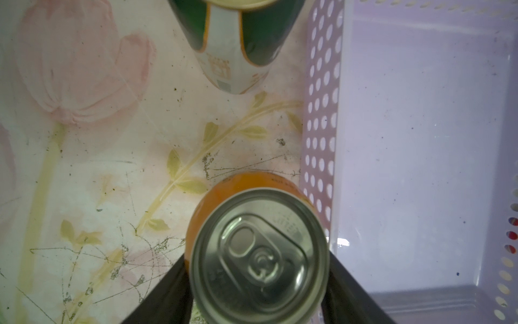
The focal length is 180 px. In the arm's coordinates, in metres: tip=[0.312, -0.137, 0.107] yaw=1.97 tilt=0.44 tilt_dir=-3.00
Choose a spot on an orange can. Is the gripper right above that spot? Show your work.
Orange can: at (258, 251)
Going straight down, the gripper lands at: (255, 260)
Offset right in the picture ≈ -0.002 m
Offset up in the picture ≈ 0.017 m
Picture right, in the arm's axes = (cos(yaw), sin(yaw)) = (cos(1.97), sin(1.97)) = (-0.389, 0.921)
Picture up, in the arm's axes = (-sin(yaw), cos(yaw)) = (-0.921, -0.389)
Move = offset right × picture right + offset up × picture up = -0.002 × (-0.389, 0.921) + 0.017 × (-0.921, -0.389) = (-0.015, -0.008) m
Goal = tip + move = (0.312, -0.137) + (-0.015, -0.008) = (0.297, -0.145) m
Length of the move = √((-0.015)² + (-0.008)²) = 0.017 m
Lined up (within 0.02 m)? 0.017 < 0.02, so yes
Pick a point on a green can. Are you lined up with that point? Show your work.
Green can: at (236, 31)
Going straight down, the gripper lands at: (255, 260)
Offset right in the picture ≈ -0.010 m
Offset up in the picture ≈ 0.098 m
Picture right, in the arm's axes = (cos(yaw), sin(yaw)) = (cos(1.97), sin(1.97)) = (-0.389, 0.921)
Picture up, in the arm's axes = (-sin(yaw), cos(yaw)) = (-0.921, -0.389)
Move = offset right × picture right + offset up × picture up = -0.010 × (-0.389, 0.921) + 0.098 × (-0.921, -0.389) = (-0.086, -0.047) m
Goal = tip + move = (0.312, -0.137) + (-0.086, -0.047) = (0.226, -0.184) m
Length of the move = √((-0.086)² + (-0.047)²) = 0.098 m
Lined up (within 0.02 m)? 0.098 ≥ 0.02, so no
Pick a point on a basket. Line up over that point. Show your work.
Basket: at (409, 162)
Going straight down, the gripper lands at: (255, 260)
Offset right in the picture ≈ 0.182 m
Offset up in the picture ≈ 0.040 m
Picture right, in the arm's axes = (cos(yaw), sin(yaw)) = (cos(1.97), sin(1.97)) = (-0.389, 0.921)
Picture up, in the arm's axes = (-sin(yaw), cos(yaw)) = (-0.921, -0.389)
Move = offset right × picture right + offset up × picture up = 0.182 × (-0.389, 0.921) + 0.040 × (-0.921, -0.389) = (-0.108, 0.152) m
Goal = tip + move = (0.312, -0.137) + (-0.108, 0.152) = (0.204, 0.015) m
Length of the move = √((-0.108)² + 0.152²) = 0.186 m
Lined up before moving (within 0.02 m)? 0.186 ≥ 0.02, so no
